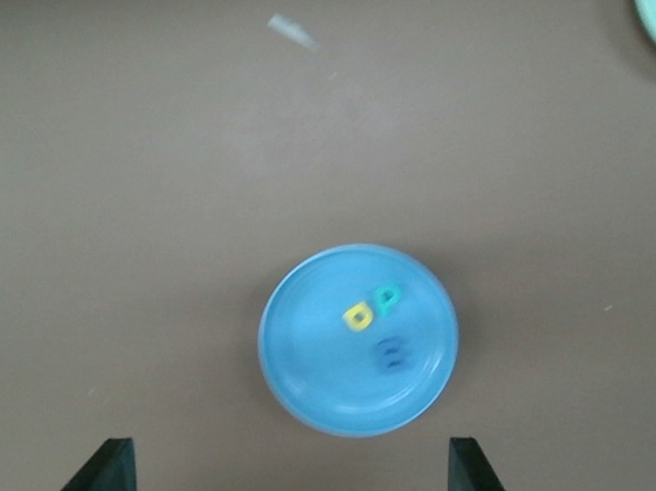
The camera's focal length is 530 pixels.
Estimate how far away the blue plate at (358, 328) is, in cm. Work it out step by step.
Physical size ≈ 19.8 cm
Opposite edges: (259, 340), (458, 340)
Apparent size = 458 − 259 = 199 px
Depth = focal length × physical size / apparent size = 530 × 19.8 / 199 = 52.7 cm
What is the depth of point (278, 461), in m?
0.57
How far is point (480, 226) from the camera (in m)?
0.54
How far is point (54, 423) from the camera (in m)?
0.57
